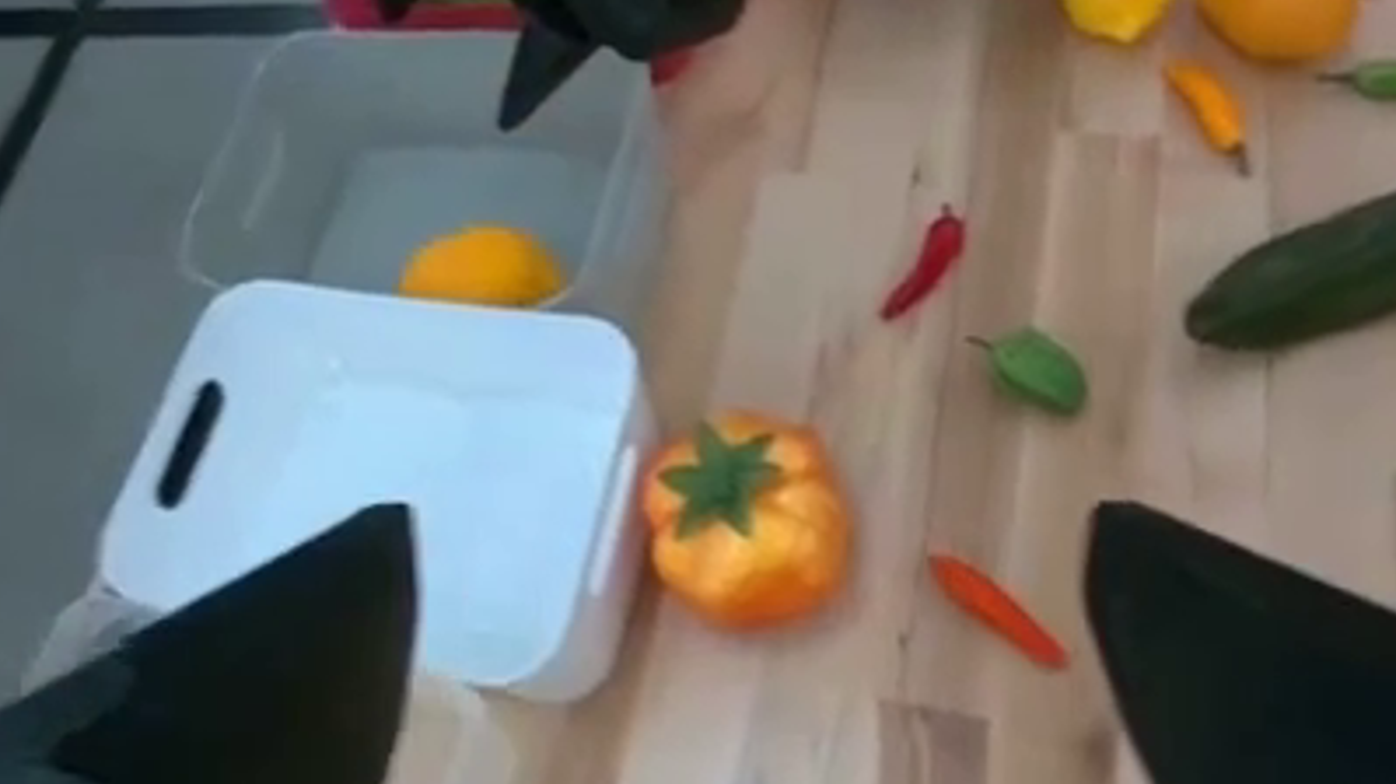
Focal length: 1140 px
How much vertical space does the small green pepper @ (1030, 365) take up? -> Approx. 2.2 centimeters.
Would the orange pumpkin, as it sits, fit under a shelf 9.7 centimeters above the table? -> Yep.
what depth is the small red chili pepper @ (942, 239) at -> Approx. 48.8 centimeters.
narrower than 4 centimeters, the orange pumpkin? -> Nope.
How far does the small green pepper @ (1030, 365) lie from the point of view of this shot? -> Approx. 44.2 centimeters.
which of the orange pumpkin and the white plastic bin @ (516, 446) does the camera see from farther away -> The white plastic bin.
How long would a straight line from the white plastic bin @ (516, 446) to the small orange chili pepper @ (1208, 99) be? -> Approx. 33.6 centimeters.
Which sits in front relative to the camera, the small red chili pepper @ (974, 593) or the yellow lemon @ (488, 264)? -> The small red chili pepper.
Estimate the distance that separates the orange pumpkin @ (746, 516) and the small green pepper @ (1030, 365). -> Approx. 13.3 centimeters.
